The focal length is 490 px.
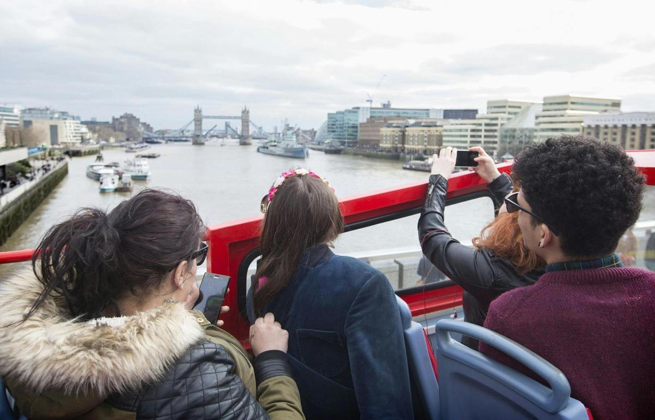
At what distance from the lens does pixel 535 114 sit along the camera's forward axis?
48.2 meters

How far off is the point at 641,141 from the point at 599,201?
146ft

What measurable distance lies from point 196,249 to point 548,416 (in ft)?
2.58

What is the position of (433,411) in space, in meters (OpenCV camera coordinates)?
(0.29, 0.56, 1.35)

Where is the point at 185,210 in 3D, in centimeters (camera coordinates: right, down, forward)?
(-30, 0, 103)

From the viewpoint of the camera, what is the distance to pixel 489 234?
1.45 m

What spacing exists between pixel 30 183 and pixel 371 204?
33.9 meters

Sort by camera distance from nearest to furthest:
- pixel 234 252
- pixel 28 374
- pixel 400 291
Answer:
1. pixel 28 374
2. pixel 234 252
3. pixel 400 291

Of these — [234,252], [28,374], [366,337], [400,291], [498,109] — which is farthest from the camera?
[498,109]

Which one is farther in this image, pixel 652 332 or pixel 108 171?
pixel 108 171

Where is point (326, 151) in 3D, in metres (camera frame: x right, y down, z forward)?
(-0.09, -6.23, 51.97)

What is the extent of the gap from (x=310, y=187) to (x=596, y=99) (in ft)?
198

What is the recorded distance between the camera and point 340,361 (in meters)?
1.27

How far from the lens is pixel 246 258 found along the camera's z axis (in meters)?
1.96

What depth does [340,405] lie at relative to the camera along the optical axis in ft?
4.26

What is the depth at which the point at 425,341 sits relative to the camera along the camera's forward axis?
132 cm

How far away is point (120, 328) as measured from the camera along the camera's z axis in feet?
2.91

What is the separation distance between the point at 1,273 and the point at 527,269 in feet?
4.97

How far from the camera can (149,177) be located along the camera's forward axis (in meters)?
37.7

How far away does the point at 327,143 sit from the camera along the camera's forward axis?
67.6 metres

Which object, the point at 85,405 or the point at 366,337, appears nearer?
the point at 85,405

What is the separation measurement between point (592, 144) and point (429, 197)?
0.68 meters

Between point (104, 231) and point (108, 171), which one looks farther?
point (108, 171)
